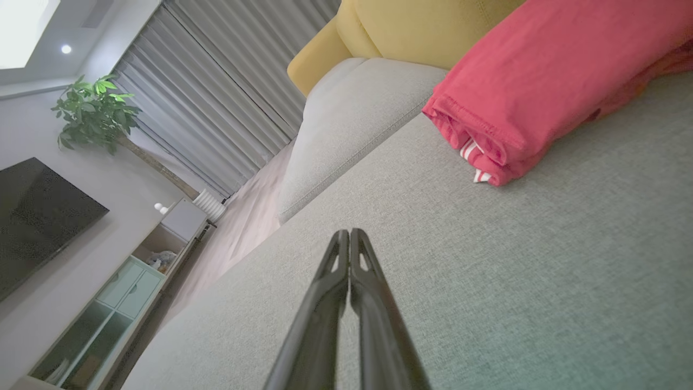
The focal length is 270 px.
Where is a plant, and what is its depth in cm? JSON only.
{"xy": [95, 111], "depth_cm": 251.3}
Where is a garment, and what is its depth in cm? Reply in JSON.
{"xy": [541, 81], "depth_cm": 17.5}
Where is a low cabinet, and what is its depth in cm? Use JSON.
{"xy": [119, 287], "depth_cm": 186.2}
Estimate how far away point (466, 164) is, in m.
0.23
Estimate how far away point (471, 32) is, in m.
0.50
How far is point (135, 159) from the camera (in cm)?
310.6
